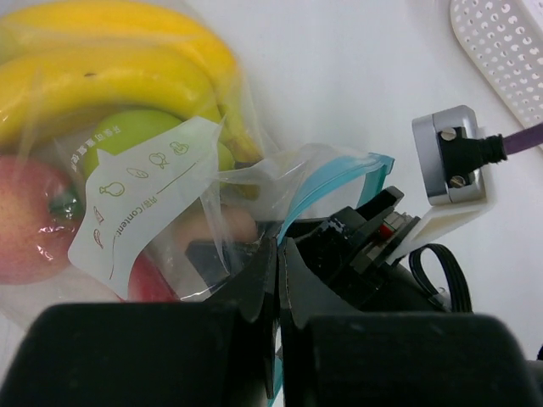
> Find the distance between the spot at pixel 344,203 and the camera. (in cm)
29.8 centimeters.
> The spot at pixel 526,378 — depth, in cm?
3.0 centimeters.
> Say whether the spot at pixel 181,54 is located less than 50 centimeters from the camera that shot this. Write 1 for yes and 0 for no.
1
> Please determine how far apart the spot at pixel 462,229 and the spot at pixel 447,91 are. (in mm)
143 millimeters.
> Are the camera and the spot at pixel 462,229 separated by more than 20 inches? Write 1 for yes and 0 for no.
0
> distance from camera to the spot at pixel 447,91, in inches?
13.5 inches.
